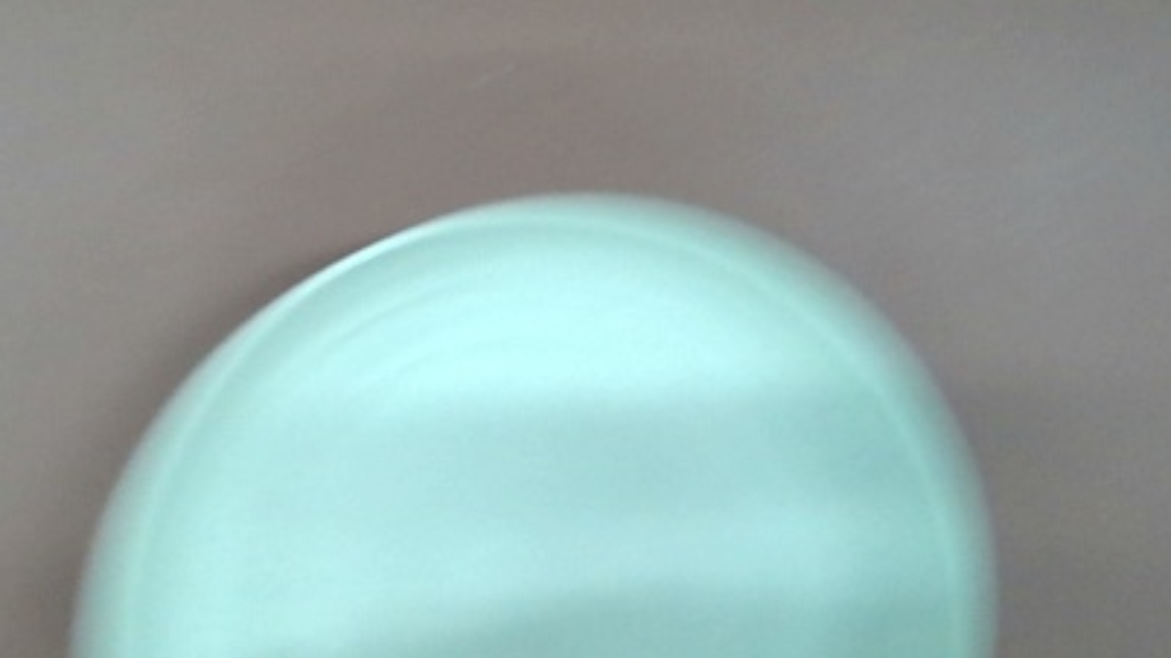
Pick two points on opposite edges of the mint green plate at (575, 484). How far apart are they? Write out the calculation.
True size ≈ 24.2 cm
Opposite edges: (120, 484), (987, 592)
Size in the image = sqrt((987 - 120)^2 + (592 - 484)^2) = 874 px
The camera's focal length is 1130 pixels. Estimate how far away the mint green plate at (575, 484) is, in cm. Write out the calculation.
Distance = focal length * true size / size in the image = 1130 * 24.2 / 874 = 31.3 cm
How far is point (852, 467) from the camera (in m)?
0.30
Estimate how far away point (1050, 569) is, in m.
0.33
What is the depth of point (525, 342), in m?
0.29
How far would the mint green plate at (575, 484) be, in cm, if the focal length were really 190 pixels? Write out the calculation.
Distance = focal length * true size / size in the image = 190 * 24.2 / 874 = 5.3 cm
